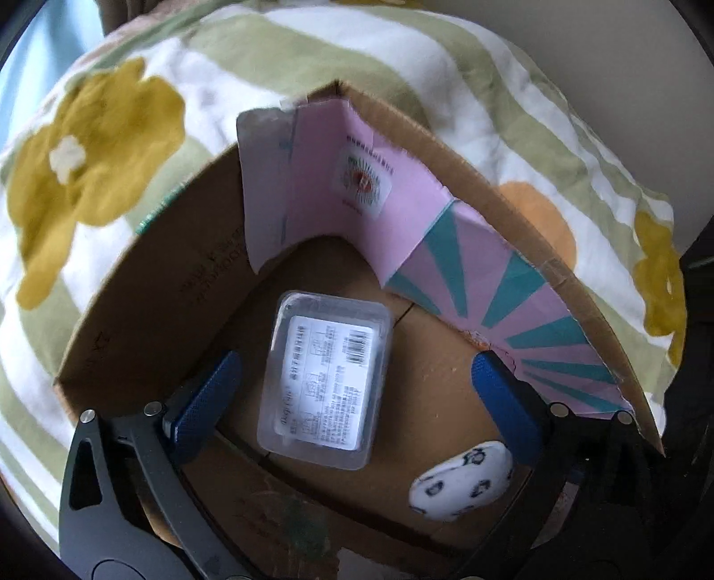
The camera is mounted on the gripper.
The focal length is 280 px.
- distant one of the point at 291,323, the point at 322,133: point at 291,323
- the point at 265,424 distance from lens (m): 0.116
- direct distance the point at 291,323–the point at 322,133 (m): 0.088
